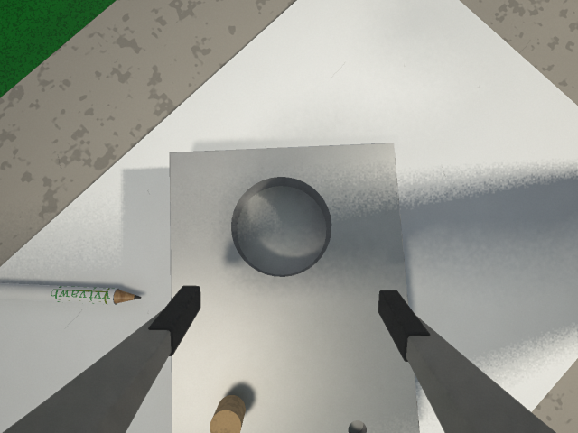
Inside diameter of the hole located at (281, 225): 52 millimetres
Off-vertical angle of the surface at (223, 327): 90 degrees
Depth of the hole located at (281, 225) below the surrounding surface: 23 millimetres
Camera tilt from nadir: 7 degrees
